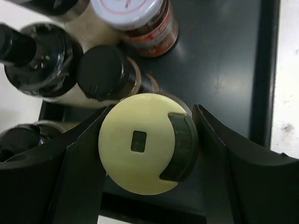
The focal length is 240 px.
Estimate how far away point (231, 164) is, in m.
0.070
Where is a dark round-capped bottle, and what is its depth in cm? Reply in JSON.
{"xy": [104, 73], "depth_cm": 16.6}
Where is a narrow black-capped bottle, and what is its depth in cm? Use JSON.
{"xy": [5, 45], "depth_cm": 14.2}
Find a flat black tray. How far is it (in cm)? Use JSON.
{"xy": [233, 54], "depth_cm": 25.6}
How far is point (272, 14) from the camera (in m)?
0.236
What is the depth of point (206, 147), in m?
0.107
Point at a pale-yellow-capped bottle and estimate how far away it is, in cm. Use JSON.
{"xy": [138, 157], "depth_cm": 10.2}
